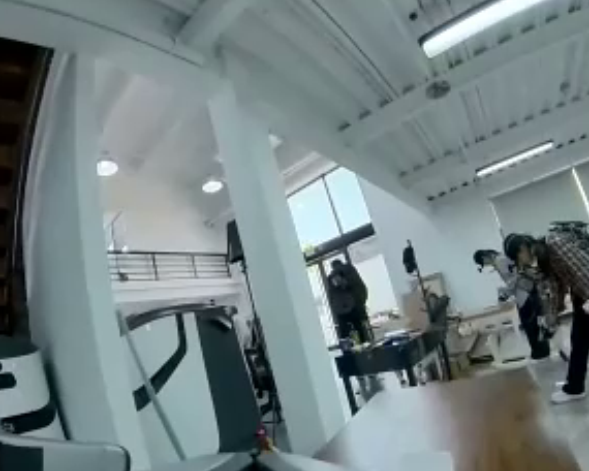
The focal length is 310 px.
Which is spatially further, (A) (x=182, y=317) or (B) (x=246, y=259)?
(B) (x=246, y=259)

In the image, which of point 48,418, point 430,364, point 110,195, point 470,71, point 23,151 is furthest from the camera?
point 110,195

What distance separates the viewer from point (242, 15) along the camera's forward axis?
1782 mm

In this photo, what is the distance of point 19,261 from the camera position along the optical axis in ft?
6.722

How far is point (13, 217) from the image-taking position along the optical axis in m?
1.572

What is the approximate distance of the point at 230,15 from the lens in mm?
1509

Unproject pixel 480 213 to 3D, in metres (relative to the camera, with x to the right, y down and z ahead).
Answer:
(3.372, -0.485, 5.429)

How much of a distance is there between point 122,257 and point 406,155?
20.242 ft

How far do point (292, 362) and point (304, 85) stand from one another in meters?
2.153

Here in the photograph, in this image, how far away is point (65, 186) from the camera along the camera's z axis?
119.5 cm

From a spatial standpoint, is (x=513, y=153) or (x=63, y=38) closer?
(x=63, y=38)

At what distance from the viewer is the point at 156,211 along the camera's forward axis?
295.84 inches

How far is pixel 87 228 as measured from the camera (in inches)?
41.35

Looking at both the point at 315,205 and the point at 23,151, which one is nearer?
the point at 23,151

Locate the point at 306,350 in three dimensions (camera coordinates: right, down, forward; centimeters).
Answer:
(6.6, 53.4, 139.8)

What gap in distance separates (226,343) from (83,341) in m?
0.775

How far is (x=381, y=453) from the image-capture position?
63.2 cm

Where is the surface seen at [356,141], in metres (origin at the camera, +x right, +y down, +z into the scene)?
(0.617, -0.939, 3.139)

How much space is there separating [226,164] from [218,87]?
53.7cm

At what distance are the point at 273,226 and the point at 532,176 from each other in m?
5.400

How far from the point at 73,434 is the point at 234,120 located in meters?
1.996

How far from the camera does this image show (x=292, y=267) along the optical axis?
61.66 inches

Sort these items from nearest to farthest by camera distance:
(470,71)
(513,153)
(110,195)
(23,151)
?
(23,151) → (470,71) → (513,153) → (110,195)
